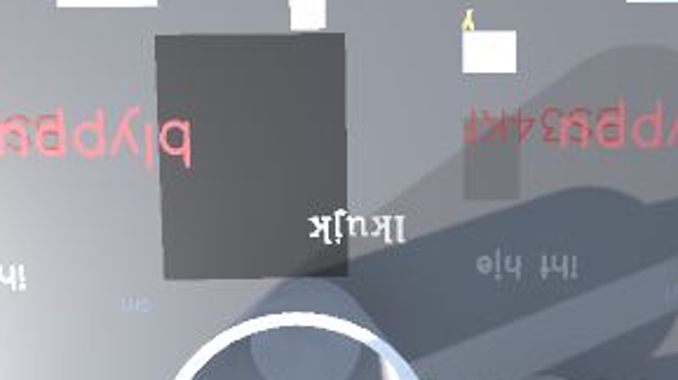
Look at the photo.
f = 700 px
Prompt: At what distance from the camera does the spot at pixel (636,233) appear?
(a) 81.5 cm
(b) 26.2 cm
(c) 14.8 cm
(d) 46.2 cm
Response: (b) 26.2 cm

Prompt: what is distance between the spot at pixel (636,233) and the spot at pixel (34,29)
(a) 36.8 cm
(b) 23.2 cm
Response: (b) 23.2 cm

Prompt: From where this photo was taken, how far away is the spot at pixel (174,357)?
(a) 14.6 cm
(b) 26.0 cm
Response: (b) 26.0 cm

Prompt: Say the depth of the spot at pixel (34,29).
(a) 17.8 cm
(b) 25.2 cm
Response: (b) 25.2 cm

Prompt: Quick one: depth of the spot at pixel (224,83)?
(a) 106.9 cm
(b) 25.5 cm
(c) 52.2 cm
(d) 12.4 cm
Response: (b) 25.5 cm

